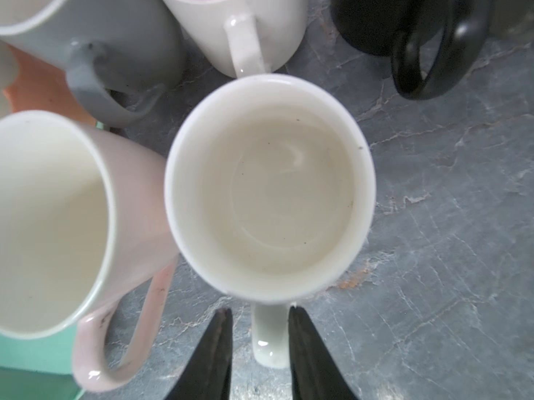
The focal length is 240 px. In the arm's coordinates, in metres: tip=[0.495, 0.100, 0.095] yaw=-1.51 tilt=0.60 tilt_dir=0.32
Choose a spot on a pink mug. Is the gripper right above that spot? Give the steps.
Pink mug: pixel (28, 221)
Going straight down, the gripper lands at: (264, 313)
Gap right in the picture ≈ -0.117 m
Gap up in the picture ≈ 0.033 m
Picture right, in the arm's axes = (cos(yaw), sin(yaw)) = (cos(-1.51), sin(-1.51)) = (0.061, -0.998)
Picture up, in the arm's axes = (-sin(yaw), cos(yaw)) = (0.998, 0.061)
Move = gap right × picture right + gap up × picture up = -0.117 × (0.061, -0.998) + 0.033 × (0.998, 0.061) = (0.026, 0.119) m
New position = tip + move = (0.495, 0.100) + (0.026, 0.119) = (0.521, 0.219) m
Distance to move = √(0.026² + 0.119²) = 0.122 m
Lined up (within 0.02 m)? 0.122 ≥ 0.02, so no
